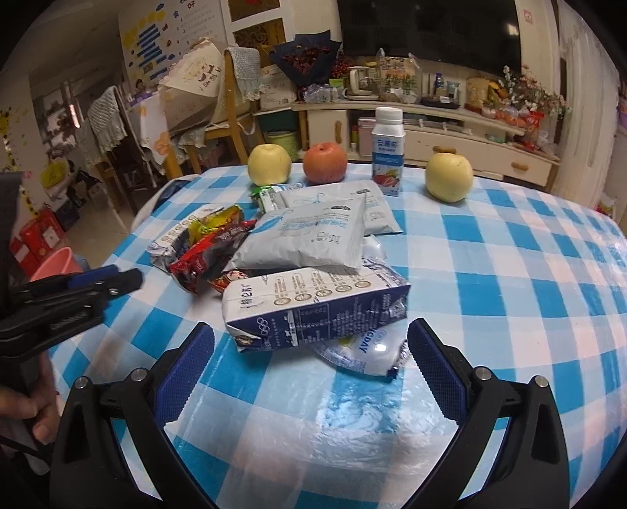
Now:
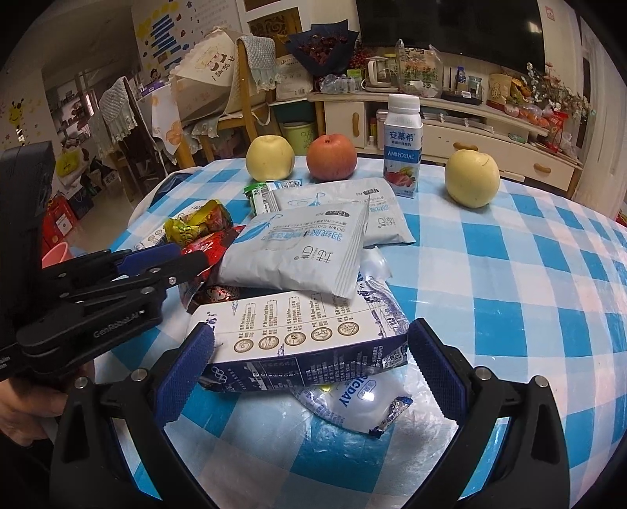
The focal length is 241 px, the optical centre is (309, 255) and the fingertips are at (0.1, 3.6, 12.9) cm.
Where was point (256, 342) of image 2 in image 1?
[292, 298]
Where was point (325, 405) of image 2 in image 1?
[347, 356]
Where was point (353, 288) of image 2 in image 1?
[359, 262]
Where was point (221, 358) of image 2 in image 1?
[265, 310]
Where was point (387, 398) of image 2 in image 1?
[397, 342]
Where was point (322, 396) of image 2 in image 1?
[343, 350]
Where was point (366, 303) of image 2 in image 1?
[372, 270]
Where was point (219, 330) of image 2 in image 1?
[257, 294]
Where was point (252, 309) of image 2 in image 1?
[281, 280]
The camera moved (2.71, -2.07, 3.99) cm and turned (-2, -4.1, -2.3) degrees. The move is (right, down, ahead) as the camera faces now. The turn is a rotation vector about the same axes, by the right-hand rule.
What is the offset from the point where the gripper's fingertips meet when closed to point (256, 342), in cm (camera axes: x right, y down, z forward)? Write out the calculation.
In image 1: (292, 298)
Lens distortion: small
Corrected for the turn = (292, 298) rotated by (2, 4.1, 2.3) degrees = (308, 289)
Parallax in y = 289 - 342 = -53 px
Pixels from centre = 289 - 255 = 34 px
Depth = (focal length * move down - pixels from centre * move ahead) / parallax = (241 * (-2.07) - 34 * 3.99) / (-53) = (-498.87 - 135.66) / (-53) = -634.53 / (-53) = 12.0 cm
Right of the camera ~ -2.9 cm
Down from the camera ~ 4.6 cm
Offset = (right, down, depth) - fingertips = (-2.9, 4.6, 12.0) - (0.1, 3.6, 12.9) = (-3.0, 1.0, -0.9) cm
Between the fingers? maybe
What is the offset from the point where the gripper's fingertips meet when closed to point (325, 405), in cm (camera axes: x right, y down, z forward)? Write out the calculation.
In image 1: (347, 356)
Lens distortion: too large to triangulate
Depth ~ 12.7 cm
Right of the camera ~ 1.0 cm
Down from the camera ~ 9.2 cm
Offset = (right, down, depth) - fingertips = (1.0, 9.2, 12.7) - (0.1, 3.6, 12.9) = (0.9, 5.6, -0.2) cm
Between the fingers? no
